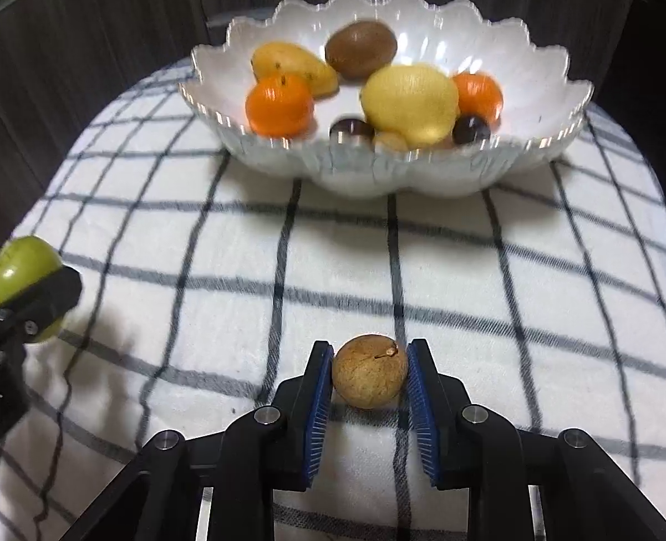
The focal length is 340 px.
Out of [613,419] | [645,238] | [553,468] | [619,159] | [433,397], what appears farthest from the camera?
[619,159]

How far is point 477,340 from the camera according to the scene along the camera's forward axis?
0.149 m

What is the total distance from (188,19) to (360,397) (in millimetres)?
972

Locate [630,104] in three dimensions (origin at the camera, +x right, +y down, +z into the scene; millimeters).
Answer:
(586, -335, 425)

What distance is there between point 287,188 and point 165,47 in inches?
35.74

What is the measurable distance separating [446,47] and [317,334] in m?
0.288

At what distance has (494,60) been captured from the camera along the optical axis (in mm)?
238

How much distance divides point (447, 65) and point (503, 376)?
0.276m

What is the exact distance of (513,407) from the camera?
0.129 metres

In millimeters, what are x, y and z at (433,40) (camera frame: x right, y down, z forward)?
(92, -224, 267)

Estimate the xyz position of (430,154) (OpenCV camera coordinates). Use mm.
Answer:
(39, -47, 129)

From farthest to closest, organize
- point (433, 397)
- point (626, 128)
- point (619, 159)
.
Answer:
point (626, 128)
point (619, 159)
point (433, 397)

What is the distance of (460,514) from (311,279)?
133 mm

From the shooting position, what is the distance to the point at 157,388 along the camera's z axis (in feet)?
0.477

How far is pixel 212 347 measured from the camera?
0.157m

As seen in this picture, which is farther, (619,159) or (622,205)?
(619,159)

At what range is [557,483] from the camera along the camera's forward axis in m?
0.053

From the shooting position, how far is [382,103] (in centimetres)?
18.6

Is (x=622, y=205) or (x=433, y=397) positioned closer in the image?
(x=433, y=397)

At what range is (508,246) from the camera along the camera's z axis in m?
0.176

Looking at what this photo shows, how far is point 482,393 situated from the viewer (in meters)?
0.135

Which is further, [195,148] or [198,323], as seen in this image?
[195,148]

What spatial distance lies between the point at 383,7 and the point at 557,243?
0.936 feet
